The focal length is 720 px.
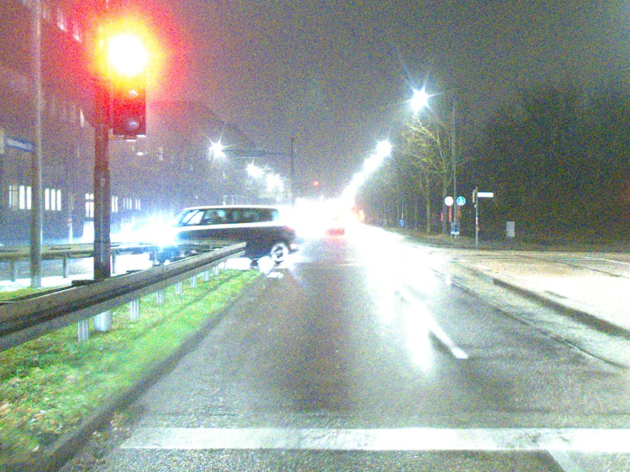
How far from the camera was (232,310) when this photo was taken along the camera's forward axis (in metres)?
11.9

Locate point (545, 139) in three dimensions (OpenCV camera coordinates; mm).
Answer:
(21799, -8689, 66677)

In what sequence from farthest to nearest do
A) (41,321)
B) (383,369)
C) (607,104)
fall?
(607,104) > (383,369) > (41,321)

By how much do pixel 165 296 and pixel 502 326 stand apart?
5.11 metres

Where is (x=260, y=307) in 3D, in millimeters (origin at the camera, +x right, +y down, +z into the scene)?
(-962, 1199, 12691)

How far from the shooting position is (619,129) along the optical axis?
51387mm

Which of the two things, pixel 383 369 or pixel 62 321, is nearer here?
pixel 62 321

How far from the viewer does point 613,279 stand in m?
17.8

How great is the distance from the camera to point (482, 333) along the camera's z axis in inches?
389

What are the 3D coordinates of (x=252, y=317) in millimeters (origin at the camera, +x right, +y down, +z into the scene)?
(-988, 1229, 11519)

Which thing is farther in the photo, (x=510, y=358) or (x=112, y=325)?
(x=112, y=325)

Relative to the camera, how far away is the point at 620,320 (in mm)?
11067

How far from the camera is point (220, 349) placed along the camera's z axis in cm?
881

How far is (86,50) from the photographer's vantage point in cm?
859

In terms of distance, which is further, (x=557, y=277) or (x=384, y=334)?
(x=557, y=277)

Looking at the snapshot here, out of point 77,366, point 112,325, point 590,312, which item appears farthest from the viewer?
point 590,312

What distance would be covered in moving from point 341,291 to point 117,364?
8.63 meters

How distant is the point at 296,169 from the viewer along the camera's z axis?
45532 millimetres

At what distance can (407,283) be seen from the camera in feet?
56.6

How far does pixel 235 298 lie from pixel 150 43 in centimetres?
516

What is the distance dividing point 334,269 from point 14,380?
52.6 ft

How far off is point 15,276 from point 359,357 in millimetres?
9151

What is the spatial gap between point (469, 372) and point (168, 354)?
316 cm
